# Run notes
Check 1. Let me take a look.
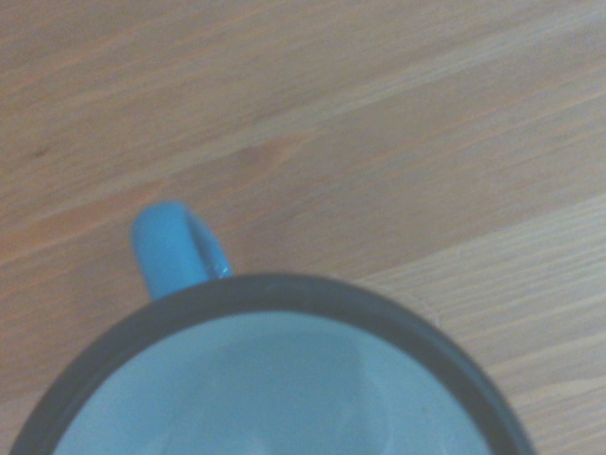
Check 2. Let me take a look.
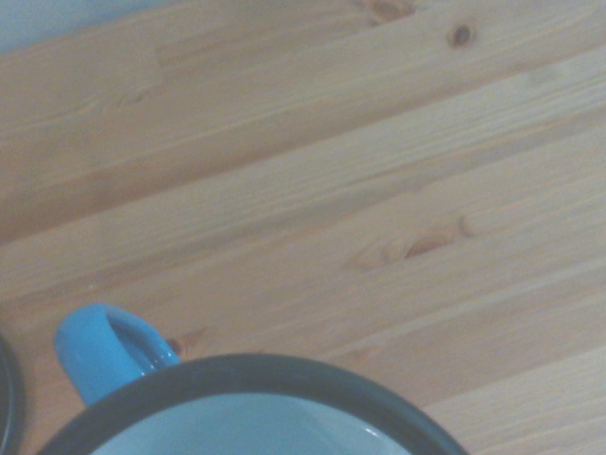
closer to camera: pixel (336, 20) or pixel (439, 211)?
Pixel (439, 211).

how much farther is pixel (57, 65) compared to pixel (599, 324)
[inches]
Approx. 5.3 inches.

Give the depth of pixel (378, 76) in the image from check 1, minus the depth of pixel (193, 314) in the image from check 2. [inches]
-10.5 inches.

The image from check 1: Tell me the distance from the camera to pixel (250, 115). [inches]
Approx. 8.2 inches.

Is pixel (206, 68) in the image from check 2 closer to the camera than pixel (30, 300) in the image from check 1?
No.

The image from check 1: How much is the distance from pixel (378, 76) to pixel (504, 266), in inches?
Approx. 2.5 inches.

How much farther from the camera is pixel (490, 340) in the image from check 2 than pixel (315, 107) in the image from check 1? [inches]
9.4 inches.

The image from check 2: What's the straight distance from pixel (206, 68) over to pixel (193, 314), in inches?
Approx. 7.8 inches.

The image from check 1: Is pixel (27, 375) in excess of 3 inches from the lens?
Yes.

